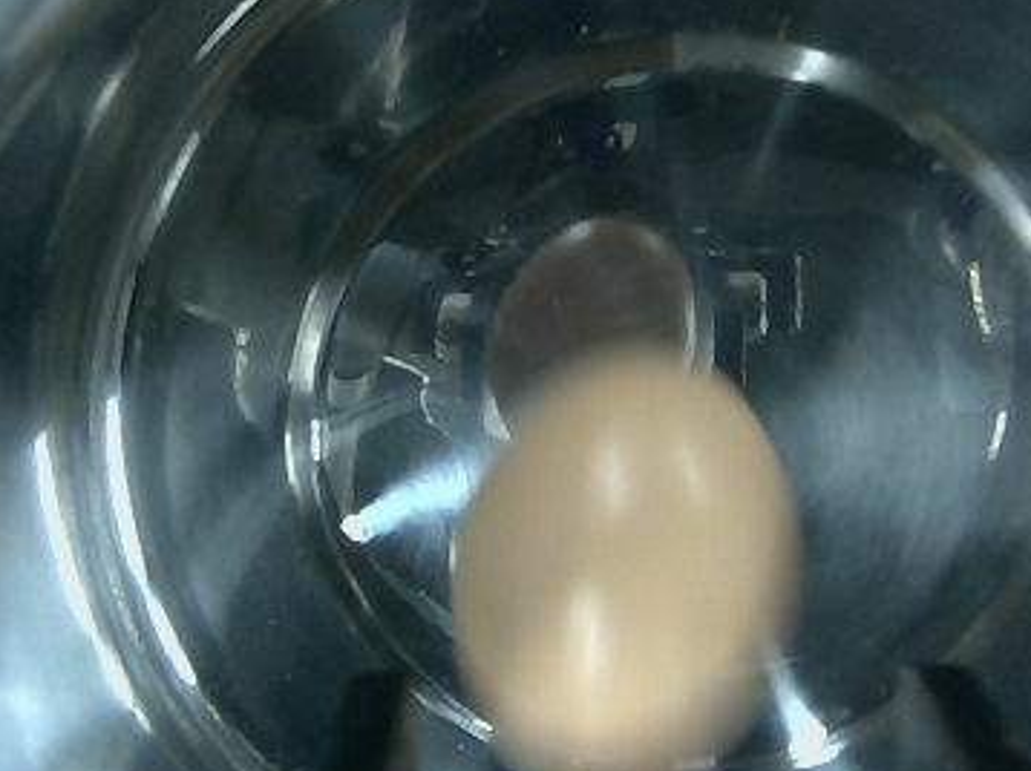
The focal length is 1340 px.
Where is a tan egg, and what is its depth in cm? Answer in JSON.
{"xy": [632, 539], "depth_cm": 17.6}
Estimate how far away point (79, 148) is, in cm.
17.8
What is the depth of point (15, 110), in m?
0.16
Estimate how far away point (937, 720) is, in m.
0.14
